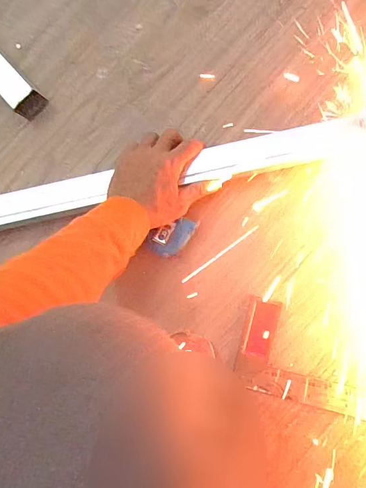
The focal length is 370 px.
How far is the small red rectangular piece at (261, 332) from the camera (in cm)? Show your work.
Edge pixels: (268, 301), (254, 357)
True size ~ 7.7 cm
Size in the image = sqrt((268 - 254)**2 + (357 - 301)**2) = 58 px
Depth = focal length * true size / size in the image = 370 * 7.7 / 58 = 49.1 cm
